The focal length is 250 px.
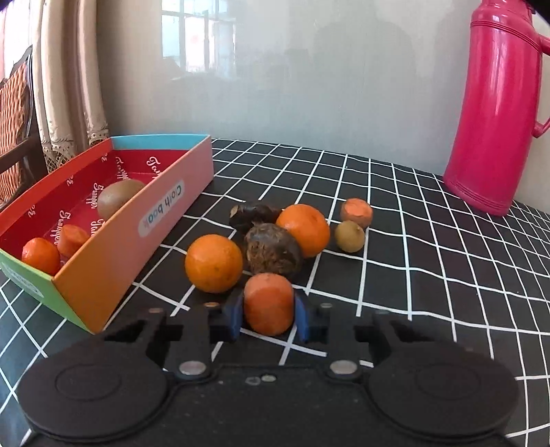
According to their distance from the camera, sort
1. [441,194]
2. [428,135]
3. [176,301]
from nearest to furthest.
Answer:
1. [176,301]
2. [441,194]
3. [428,135]

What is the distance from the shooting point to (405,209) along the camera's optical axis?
26.9 cm

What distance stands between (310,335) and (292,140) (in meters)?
0.42

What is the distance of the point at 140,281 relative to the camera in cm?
17.8

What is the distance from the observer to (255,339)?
0.15 metres

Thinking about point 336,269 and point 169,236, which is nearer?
point 336,269

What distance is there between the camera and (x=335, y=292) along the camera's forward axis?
6.96 inches

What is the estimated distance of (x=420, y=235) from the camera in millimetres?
232

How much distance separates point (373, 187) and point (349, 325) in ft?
0.88

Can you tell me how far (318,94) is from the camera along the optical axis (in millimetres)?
390

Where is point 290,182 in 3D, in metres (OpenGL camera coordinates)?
(0.026, 0.063, -0.313)

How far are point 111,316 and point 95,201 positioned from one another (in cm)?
18.8

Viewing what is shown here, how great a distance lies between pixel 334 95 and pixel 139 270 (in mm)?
393

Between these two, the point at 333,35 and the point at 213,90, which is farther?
the point at 213,90

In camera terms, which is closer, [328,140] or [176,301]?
[176,301]

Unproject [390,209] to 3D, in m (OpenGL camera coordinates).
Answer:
(0.137, 0.027, -0.267)

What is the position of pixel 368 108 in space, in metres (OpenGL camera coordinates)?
(0.167, 0.211, -0.374)

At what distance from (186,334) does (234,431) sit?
0.130ft

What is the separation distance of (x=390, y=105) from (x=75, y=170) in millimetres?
481

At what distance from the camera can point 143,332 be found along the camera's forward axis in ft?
0.23

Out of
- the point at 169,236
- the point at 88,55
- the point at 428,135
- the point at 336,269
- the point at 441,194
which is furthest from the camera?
the point at 88,55

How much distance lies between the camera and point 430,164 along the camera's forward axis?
0.38 meters

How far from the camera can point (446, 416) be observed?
3.3cm
